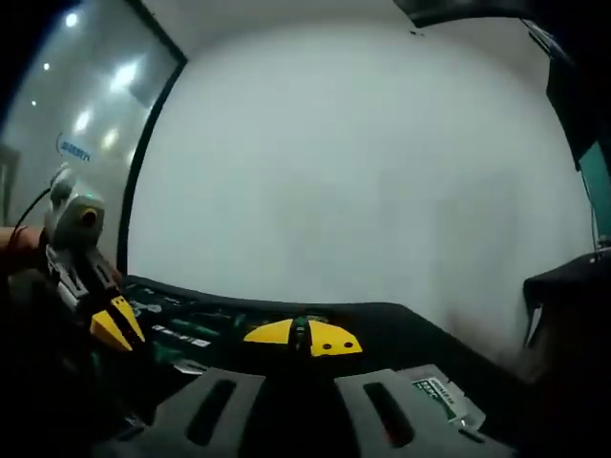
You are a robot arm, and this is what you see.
Operator: Is the distance from the camera to the spot at (263,301) smaller than the distance from the camera to the spot at (264,215)?
Robot: Yes
Operator: What depth does the camera see the plain white wall at (353,161) at in millimetres? Use a full sentence.
Robot: The picture puts the plain white wall at (353,161) at a depth of 650 mm.
Operator: Which has the lower depth value, the spot at (326,88) or the spot at (452,269)? Use a full sentence.
Robot: Between the spot at (452,269) and the spot at (326,88), the nearer to the camera turns out to be the spot at (452,269).
Operator: What's the z-distance of the spot at (345,361) from the camera in millimetres? Tell me briefly.
Robot: The spot at (345,361) sits 65 mm from the camera.
Operator: From this vantage point, how far off is the spot at (362,255) in millimetres? Use a full sentence.
Robot: The z-distance from the camera to the spot at (362,255) is 603 mm.
